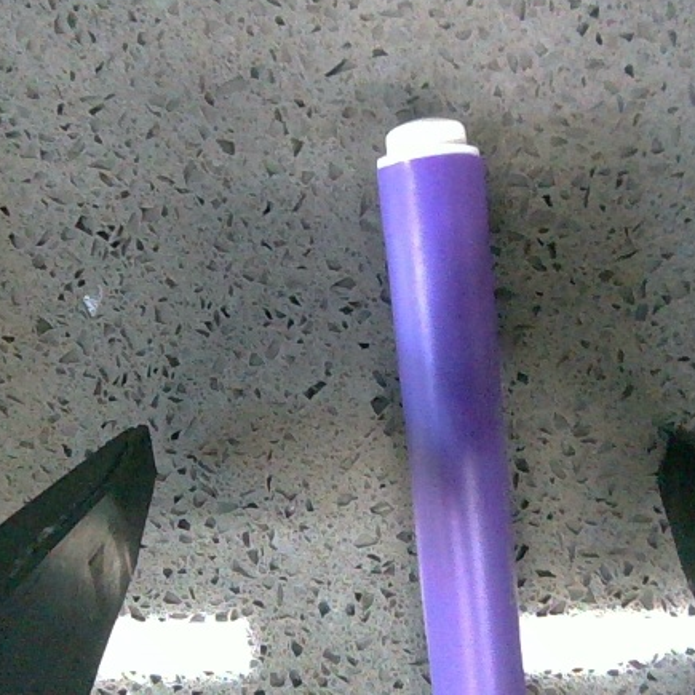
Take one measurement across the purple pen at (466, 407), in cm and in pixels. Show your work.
Actual size: about 1.4 cm
Endpoints: (405, 413), (500, 404)
Apparent size = sqrt((500 - 405)^2 + (413 - 404)^2) = 95 px
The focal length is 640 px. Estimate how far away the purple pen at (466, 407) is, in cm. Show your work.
Depth = focal length * actual size / apparent size = 640 * 1.4 / 95 = 9.4 cm
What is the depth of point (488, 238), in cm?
9.4
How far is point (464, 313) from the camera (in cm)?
9.2
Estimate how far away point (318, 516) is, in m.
0.11
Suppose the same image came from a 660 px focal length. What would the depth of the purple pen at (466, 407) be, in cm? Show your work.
Depth = focal length * actual size / apparent size = 660 * 1.4 / 95 = 9.7 cm
